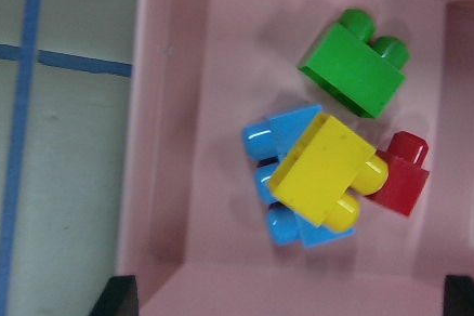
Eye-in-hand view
The side of the gripper that the red block seen at (405,155) is on is the right.
Along the gripper's pointing direction, the red block seen at (405,155) lies ahead of the fingertips by 8.0 inches.
